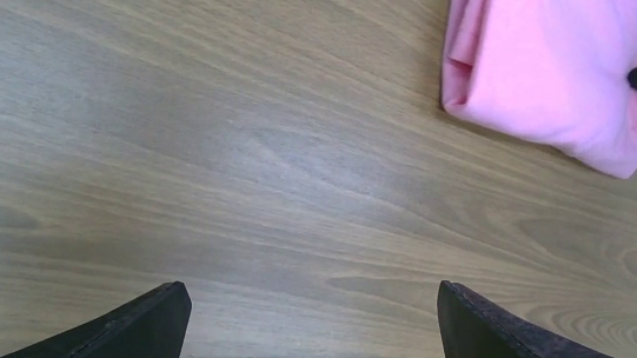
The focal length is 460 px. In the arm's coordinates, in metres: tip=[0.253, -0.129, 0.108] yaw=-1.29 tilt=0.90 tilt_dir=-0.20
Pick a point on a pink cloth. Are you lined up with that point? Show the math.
Pink cloth: pixel (551, 28)
Going straight down, the gripper lands at: (222, 255)
Offset right in the image ≈ 0.217 m
Offset up in the image ≈ 0.136 m
Image right, in the arm's axes = (cos(yaw), sin(yaw)) = (cos(-1.29), sin(-1.29)) = (0.277, -0.961)
Image up, in the arm's axes = (-sin(yaw), cos(yaw)) = (0.961, 0.277)
Move = offset right × image right + offset up × image up = 0.217 × (0.277, -0.961) + 0.136 × (0.961, 0.277) = (0.191, -0.171) m
Target = tip + move = (0.253, -0.129) + (0.191, -0.171) = (0.444, -0.300) m
Length of the move = √(0.191² + (-0.171)²) = 0.256 m
Lined up (within 0.02 m)? 0.256 ≥ 0.02, so no
